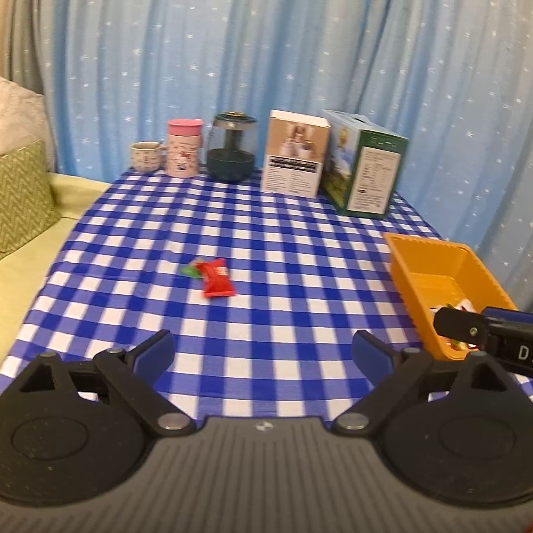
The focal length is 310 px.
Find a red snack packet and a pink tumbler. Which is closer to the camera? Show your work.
Red snack packet: pixel (216, 279), depth ≈ 40.9 cm
Pink tumbler: pixel (185, 148), depth ≈ 68.5 cm
Compare the depths: 40.9 < 68.5
Closer: red snack packet
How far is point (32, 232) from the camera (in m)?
0.935
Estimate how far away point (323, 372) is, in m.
0.336
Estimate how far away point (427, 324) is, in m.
0.359
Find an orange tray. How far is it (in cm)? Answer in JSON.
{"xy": [416, 263], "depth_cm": 51.4}
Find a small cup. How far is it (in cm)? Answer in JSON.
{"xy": [145, 156], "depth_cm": 69.1}
